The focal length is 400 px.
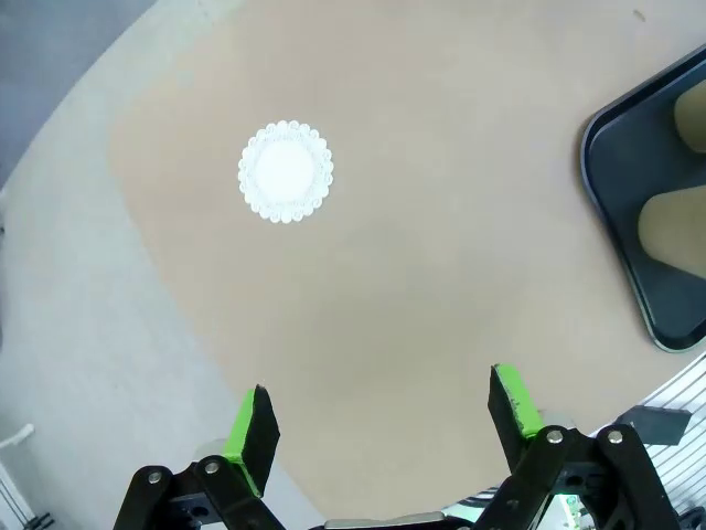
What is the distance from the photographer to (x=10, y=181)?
39.09 inches

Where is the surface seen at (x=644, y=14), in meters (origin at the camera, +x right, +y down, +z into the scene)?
(0.318, -0.273, 0.279)

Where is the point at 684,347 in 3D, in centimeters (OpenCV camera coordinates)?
(35.2, 8.3, 30.8)

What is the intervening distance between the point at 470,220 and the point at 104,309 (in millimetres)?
979

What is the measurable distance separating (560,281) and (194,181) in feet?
1.258

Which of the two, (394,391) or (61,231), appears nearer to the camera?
(394,391)

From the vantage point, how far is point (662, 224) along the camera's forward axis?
0.266 meters

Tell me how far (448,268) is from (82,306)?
104.0 cm

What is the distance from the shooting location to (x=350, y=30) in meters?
0.346

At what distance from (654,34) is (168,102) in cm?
54.6

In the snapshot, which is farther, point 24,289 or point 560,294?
point 24,289

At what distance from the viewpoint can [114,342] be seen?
3.082ft

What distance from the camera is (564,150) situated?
32.4 centimetres

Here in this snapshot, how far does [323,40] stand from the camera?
0.352 m

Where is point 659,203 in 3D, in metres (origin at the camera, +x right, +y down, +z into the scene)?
(0.277, -0.058, 0.279)

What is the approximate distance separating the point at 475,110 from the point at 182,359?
2.778 ft

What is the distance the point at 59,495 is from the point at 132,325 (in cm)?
125.8

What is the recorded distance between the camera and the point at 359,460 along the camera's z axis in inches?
15.94

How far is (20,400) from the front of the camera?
1141 mm

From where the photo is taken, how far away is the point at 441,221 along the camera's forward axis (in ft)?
1.169

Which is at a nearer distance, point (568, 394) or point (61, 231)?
point (568, 394)

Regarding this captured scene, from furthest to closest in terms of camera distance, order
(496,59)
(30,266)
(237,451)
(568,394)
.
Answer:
(30,266) → (568,394) → (496,59) → (237,451)

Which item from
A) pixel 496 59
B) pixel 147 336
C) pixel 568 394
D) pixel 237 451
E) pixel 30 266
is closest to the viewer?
pixel 237 451
